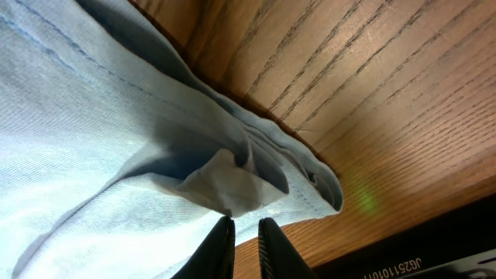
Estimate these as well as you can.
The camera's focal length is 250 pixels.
**If the hand keeps moving straight where it points, how far until the fingertips are level with the blue cloth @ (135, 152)? Use a full sentence.**
The gripper's remaining advance to be level with the blue cloth is 2.6cm.

**how far sideways is the blue cloth from the tool tip
Use a full sentence.**
The sideways correction needed to align the end effector with the blue cloth is 4.9cm left.

**I'd like to know the vertical offset, gripper frame, from my fingers' line to the blue cloth. Use a full sentence.**
To line the gripper up with the blue cloth in its own frame, it must move 2.0cm up.

